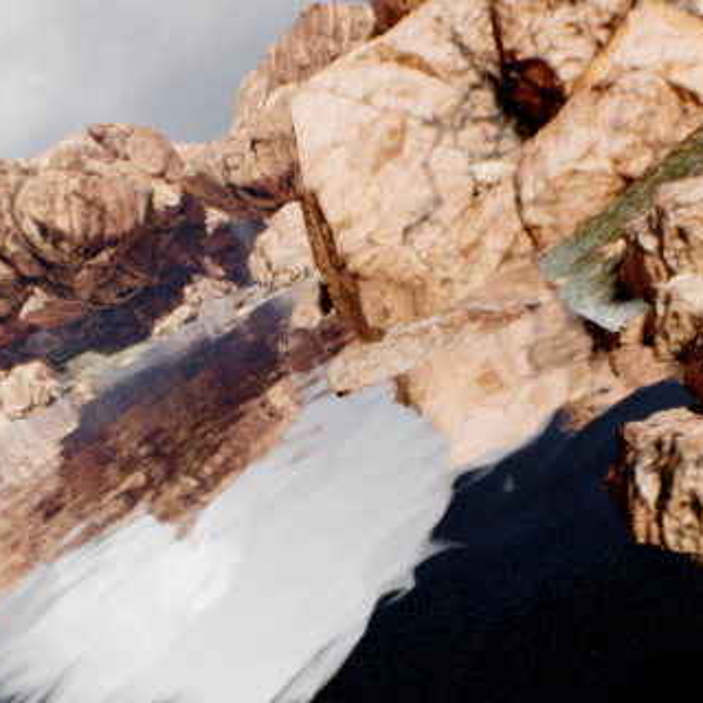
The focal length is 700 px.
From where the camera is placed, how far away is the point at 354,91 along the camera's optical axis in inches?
2554

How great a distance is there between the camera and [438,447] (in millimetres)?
30481

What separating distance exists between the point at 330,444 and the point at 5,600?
2140 centimetres

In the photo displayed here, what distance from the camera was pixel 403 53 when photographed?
210ft

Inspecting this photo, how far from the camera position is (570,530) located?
20499mm

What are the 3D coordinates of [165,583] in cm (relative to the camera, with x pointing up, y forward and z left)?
(-1052, 2996, 843)

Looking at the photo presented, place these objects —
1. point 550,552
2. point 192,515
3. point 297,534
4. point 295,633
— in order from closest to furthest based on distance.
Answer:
point 550,552 → point 295,633 → point 297,534 → point 192,515

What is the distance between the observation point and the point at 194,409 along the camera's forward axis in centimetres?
6327

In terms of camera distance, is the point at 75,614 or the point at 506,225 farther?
the point at 506,225

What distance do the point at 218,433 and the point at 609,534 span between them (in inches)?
1402

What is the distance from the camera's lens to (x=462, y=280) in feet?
180

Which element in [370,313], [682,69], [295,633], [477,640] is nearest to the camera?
[477,640]

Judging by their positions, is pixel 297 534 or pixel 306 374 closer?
pixel 297 534

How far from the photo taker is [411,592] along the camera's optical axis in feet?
68.8

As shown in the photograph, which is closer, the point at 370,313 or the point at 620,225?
the point at 620,225

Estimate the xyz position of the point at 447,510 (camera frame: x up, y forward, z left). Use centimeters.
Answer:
(-579, 2486, -336)

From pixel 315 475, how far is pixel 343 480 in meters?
2.60

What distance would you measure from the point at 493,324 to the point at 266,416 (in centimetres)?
1659

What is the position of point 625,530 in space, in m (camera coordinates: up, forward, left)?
(-5.02, 19.39, -7.44)

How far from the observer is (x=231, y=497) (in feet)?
120

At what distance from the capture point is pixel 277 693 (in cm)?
1898

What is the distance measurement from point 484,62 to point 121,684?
184ft

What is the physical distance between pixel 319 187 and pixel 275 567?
1622 inches
